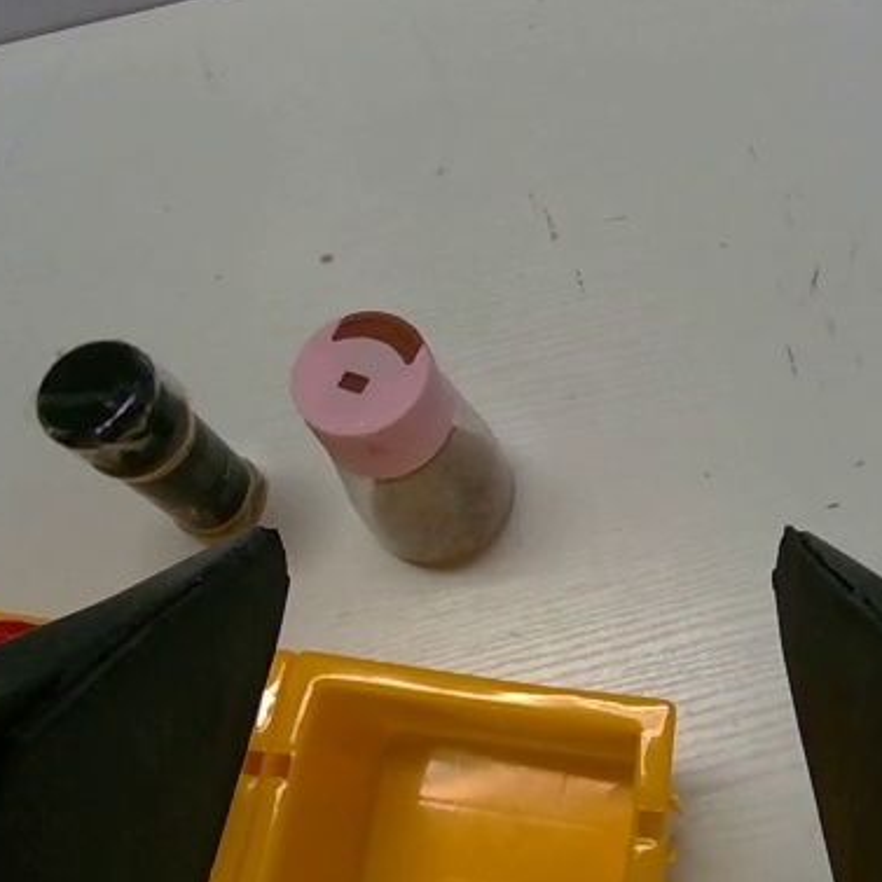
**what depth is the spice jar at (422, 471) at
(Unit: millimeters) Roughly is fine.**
316mm

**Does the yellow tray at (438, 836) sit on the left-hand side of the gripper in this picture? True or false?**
true

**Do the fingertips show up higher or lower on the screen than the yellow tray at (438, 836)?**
higher

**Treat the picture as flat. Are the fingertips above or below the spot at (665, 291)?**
below

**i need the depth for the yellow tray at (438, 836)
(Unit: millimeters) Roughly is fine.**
331mm

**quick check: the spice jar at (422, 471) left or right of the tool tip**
left

